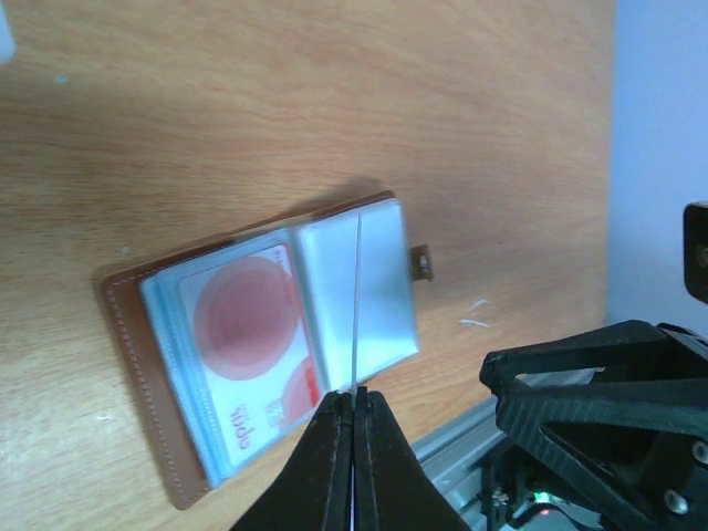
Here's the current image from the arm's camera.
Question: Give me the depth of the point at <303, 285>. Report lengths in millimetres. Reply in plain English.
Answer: Maybe 210 mm.

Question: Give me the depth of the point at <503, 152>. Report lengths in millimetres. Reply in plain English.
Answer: Maybe 367 mm.

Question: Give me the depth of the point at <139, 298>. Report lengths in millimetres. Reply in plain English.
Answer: Maybe 157 mm.

